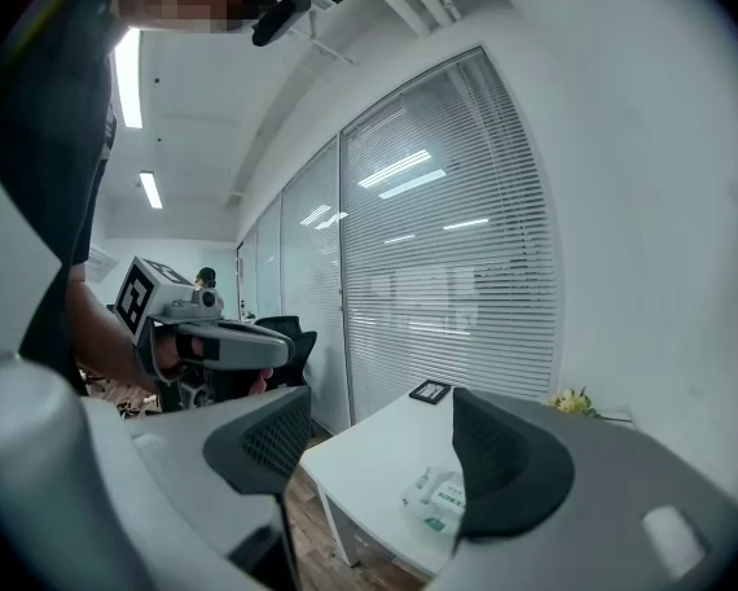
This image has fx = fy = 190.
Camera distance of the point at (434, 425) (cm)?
53

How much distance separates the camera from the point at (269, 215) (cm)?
253

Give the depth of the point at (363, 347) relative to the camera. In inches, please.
48

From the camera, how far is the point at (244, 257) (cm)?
407

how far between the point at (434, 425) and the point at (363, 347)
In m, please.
0.73

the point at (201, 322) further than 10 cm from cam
yep

